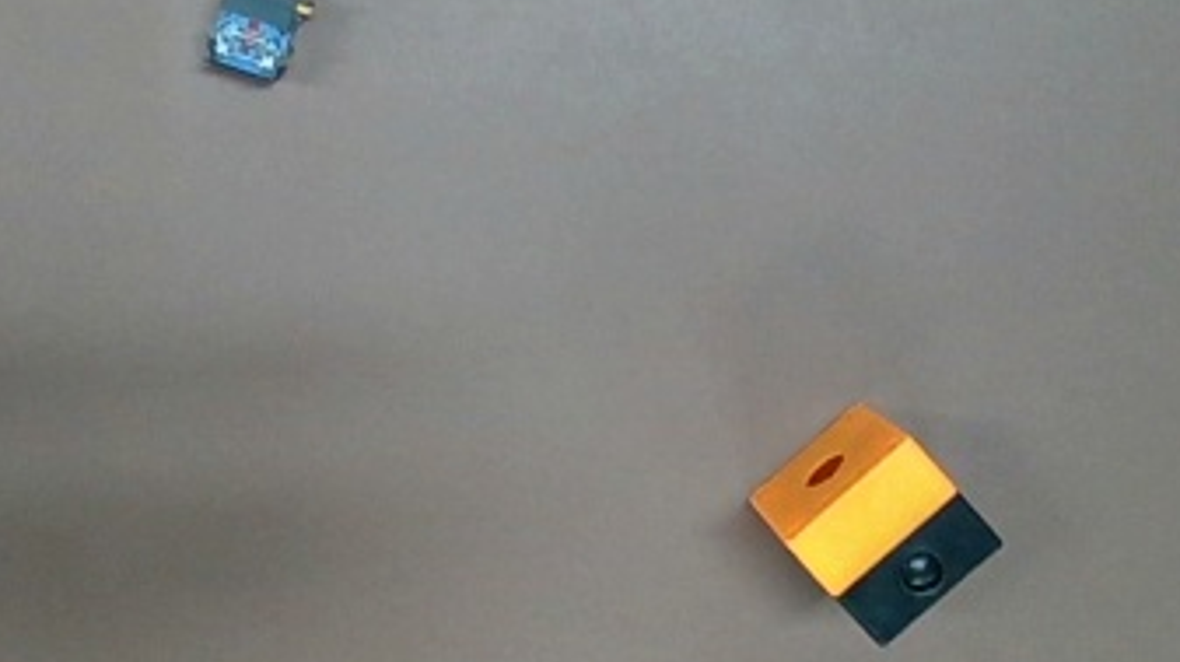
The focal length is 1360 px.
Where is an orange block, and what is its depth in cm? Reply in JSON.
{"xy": [845, 506], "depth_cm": 58.7}
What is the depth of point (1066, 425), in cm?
66.2
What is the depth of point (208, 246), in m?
0.655
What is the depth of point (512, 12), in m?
0.644
